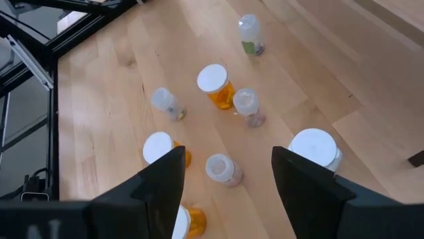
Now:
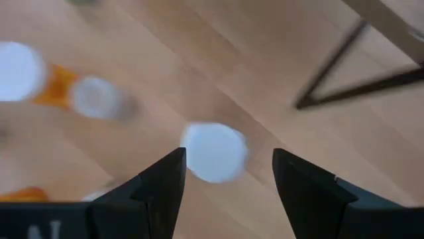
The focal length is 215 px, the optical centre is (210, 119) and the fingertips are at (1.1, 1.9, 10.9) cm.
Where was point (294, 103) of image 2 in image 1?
[411, 158]
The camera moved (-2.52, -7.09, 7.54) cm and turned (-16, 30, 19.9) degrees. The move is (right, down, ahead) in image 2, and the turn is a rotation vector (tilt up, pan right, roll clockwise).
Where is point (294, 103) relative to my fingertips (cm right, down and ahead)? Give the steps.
In image 1: (411, 158)
Lens distortion: small
Without the rotation = (411, 158) rotated by (16, -30, -19.9) degrees = (255, 58)
Parallax in y = 58 - 103 = -45 px
Pixels from centre = 58 - 119 = -61 px
Depth = (focal length * move down - pixels from centre * move ahead) / parallax = (215 * (-7.09) - (-61) * 7.54) / (-45) = (-1524.35 - (-459.94)) / (-45) = -1064.41 / (-45) = 23.7 cm
Right of the camera = (x - centre x) * depth / focal length = (294 - 210) * 23.7 / 215 = 9.3 cm
Down from the camera = (y - centre y) * depth / focal length = (103 - 119) * 23.7 / 215 = -1.8 cm
Offset = (right, down, depth) - fingertips = (9.3, -1.8, 23.7) - (1.1, 1.9, 10.9) = (8.2, -3.7, 12.8) cm
Between the fingers? no
